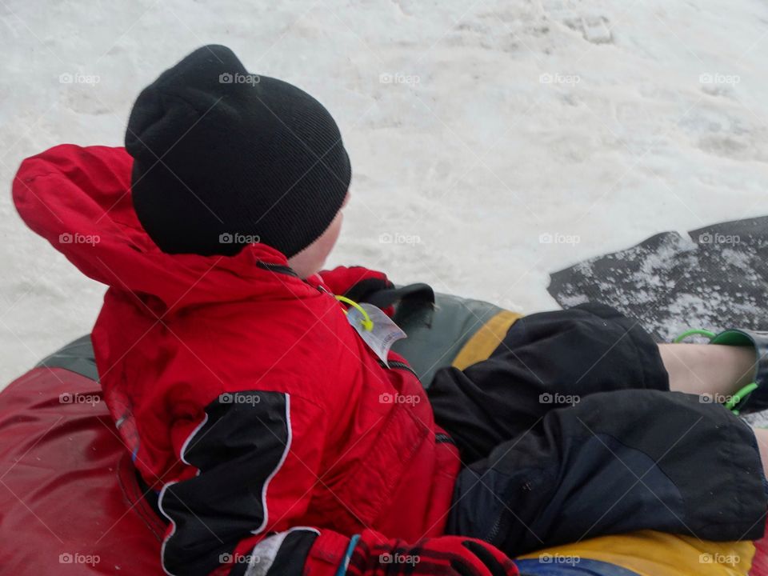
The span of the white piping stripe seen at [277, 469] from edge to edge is 0.6 cm.
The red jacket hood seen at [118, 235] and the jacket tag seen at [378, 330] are 30.7 cm apart.
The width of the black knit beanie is 19.9 cm.
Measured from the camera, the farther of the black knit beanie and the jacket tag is the jacket tag.
